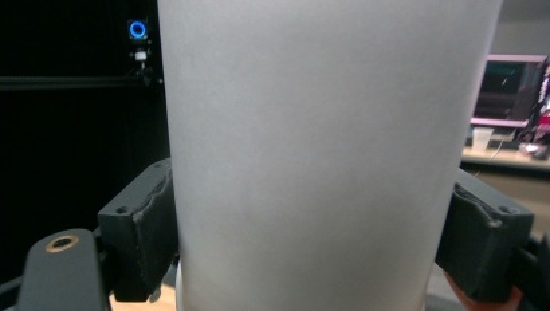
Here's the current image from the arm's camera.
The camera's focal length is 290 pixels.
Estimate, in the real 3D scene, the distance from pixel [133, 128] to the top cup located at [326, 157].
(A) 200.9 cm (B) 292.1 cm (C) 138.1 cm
(C)

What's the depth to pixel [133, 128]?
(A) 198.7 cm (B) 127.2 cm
(B)

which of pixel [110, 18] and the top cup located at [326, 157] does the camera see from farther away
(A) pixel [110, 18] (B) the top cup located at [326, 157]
(A)

